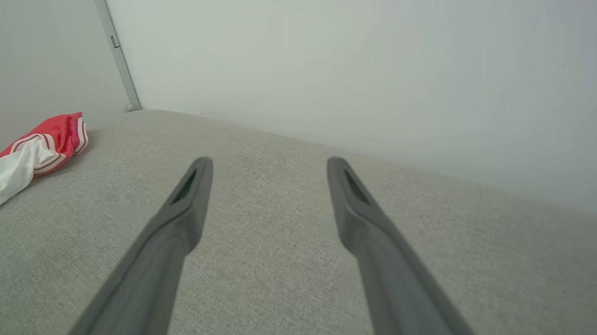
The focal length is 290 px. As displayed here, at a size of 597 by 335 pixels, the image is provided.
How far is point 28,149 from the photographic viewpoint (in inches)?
14.29

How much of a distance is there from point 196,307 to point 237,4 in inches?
22.41

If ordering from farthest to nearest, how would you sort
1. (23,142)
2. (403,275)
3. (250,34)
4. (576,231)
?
(250,34)
(23,142)
(576,231)
(403,275)

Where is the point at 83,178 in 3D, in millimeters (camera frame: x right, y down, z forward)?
(-305, 16, 375)

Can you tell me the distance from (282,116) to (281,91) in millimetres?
59

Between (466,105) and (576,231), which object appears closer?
(576,231)

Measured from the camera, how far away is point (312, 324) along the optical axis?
0.224 metres

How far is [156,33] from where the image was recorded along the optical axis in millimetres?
713

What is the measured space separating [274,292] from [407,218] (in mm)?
163

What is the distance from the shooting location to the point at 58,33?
0.664m

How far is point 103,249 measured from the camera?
0.274 m

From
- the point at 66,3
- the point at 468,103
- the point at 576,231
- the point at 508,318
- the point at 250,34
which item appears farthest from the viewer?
the point at 66,3

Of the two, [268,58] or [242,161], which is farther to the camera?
[268,58]

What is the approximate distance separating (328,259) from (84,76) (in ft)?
2.899

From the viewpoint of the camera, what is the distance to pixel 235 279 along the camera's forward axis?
25.2cm

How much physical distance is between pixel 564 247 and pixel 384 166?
0.197 m

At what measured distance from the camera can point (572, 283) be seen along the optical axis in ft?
0.848

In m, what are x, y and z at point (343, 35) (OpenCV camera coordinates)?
(0.080, -0.237, 0.511)

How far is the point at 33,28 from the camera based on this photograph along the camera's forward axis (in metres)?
0.612

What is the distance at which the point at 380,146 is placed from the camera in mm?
586

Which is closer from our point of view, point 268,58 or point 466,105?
point 466,105

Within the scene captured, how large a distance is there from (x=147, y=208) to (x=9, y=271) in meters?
0.145

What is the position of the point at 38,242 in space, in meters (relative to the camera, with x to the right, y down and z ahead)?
(-0.282, 0.084, 0.281)
